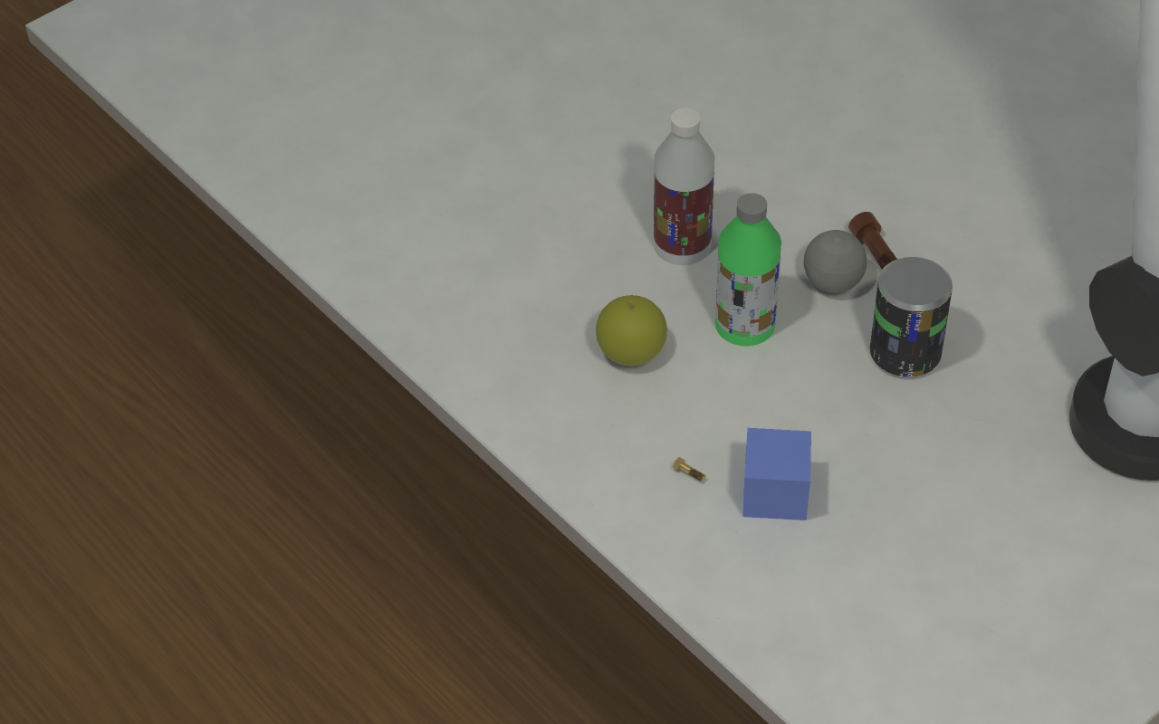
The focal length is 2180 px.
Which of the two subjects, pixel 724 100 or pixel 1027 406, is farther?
pixel 724 100

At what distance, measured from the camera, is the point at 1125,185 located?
242.1cm

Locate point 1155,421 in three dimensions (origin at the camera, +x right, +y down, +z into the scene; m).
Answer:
(0.561, 0.058, 2.124)

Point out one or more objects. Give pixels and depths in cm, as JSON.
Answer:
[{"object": "can", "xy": [910, 317], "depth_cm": 217.0}, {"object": "ball", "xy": [835, 261], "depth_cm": 227.4}]

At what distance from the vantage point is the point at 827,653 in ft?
6.646

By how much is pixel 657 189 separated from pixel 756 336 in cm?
18.6

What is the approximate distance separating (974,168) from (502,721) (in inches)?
35.53

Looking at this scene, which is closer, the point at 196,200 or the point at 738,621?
the point at 738,621

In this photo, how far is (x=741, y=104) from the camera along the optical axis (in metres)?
2.519

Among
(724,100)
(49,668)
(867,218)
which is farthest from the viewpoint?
(49,668)

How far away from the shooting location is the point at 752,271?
2.190 meters

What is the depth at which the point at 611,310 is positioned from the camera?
2227 millimetres

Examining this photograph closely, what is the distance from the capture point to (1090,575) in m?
2.078

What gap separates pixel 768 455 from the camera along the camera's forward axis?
2.101m

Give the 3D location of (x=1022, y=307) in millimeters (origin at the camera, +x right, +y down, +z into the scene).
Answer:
(468, -58, 2305)

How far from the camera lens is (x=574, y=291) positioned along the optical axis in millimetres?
2331

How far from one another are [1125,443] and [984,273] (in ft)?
0.933

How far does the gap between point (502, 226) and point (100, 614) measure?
0.849 metres
